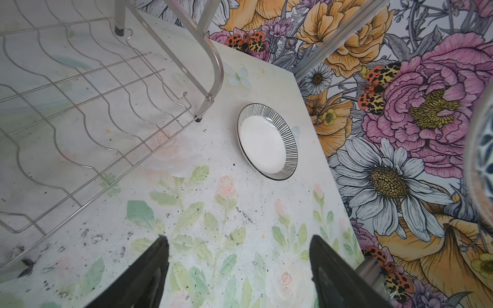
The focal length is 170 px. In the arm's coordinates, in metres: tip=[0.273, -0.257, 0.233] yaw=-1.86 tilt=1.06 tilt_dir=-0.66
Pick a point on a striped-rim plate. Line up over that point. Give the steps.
Striped-rim plate: pixel (267, 142)
Going straight down, the gripper lands at: (161, 245)
Error right in the picture ≈ 0.234 m
Error up in the picture ≈ 0.244 m
Picture right, in the arm's axes = (cos(yaw), sin(yaw)) = (cos(-1.86), sin(-1.86)) = (-0.285, -0.958)
Picture up, in the arm's axes = (-sin(yaw), cos(yaw)) = (0.958, -0.285)
Move = error right × picture right + error up × picture up = 0.234 × (-0.285, -0.958) + 0.244 × (0.958, -0.285) = (0.167, -0.294) m
Target = tip + move = (0.273, -0.257) + (0.167, -0.294) = (0.440, -0.551) m
Length of the move = √(0.167² + (-0.294)²) = 0.338 m
Lined up already (within 0.02 m)? 0.338 ≥ 0.02, so no
